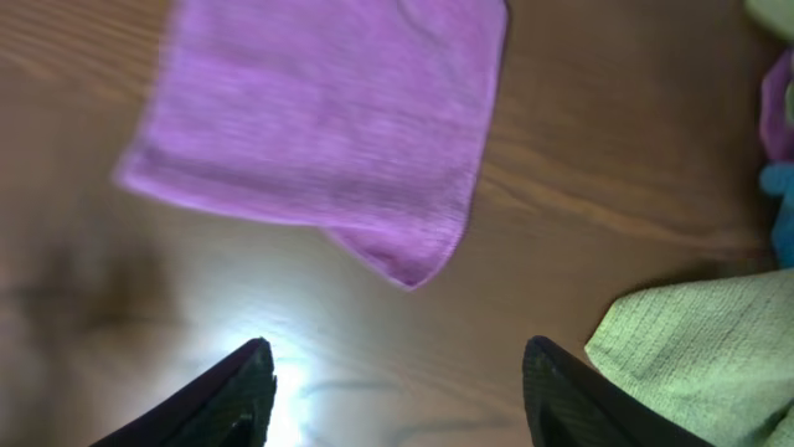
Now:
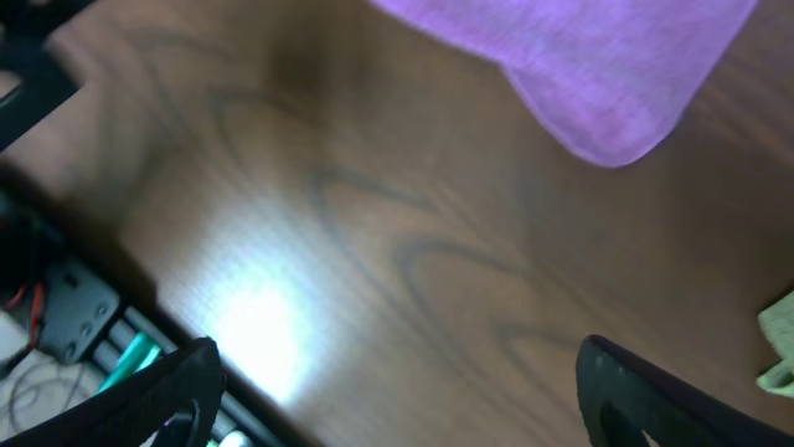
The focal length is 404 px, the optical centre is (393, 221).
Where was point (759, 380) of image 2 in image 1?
hidden
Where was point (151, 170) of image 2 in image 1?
[48, 419]
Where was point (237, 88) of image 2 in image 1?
[92, 318]
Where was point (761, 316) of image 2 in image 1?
[587, 348]
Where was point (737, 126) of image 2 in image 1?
[520, 194]
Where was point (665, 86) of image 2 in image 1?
[450, 181]
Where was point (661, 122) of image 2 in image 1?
[458, 215]
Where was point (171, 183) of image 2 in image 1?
[71, 422]
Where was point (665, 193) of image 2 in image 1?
[482, 273]
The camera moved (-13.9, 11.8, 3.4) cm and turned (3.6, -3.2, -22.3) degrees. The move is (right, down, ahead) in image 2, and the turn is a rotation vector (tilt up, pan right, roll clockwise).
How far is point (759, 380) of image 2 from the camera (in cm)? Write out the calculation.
Match in image 1: hidden, so can't triangulate
Depth ≈ 28.2 cm
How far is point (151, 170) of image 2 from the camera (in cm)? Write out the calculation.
Match in image 1: (48, 419)
Lens distortion: small
Without the rotation = (48, 419) rotated by (-3.6, 3.2, 22.3) degrees = (26, 300)
Disparity in y = 300 - 170 = 130 px
Pixels from centre = 300 - 221 = 79 px
Depth = (focal length · move down - pixels from centre · move ahead) / disparity = (404 · 11.8 - 79 · 3.4) / 130 = (4767.2 - 268.6) / 130 = 4498.6 / 130 = 34.6 cm
